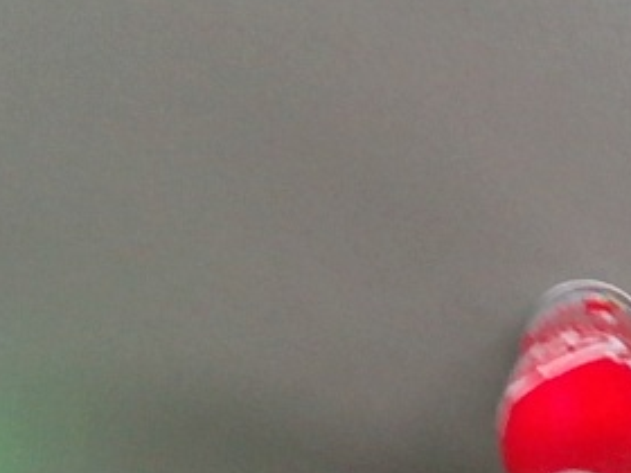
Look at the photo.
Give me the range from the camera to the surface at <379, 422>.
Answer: 0.387 m
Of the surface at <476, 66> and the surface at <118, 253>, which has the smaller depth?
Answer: the surface at <476, 66>
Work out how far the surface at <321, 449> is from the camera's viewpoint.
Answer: 0.398 m
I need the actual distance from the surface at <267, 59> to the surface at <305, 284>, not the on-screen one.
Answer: 0.097 m
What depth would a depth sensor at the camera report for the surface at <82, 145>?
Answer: 0.402 m
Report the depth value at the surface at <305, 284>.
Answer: 0.385 m
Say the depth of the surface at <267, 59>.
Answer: 0.371 m
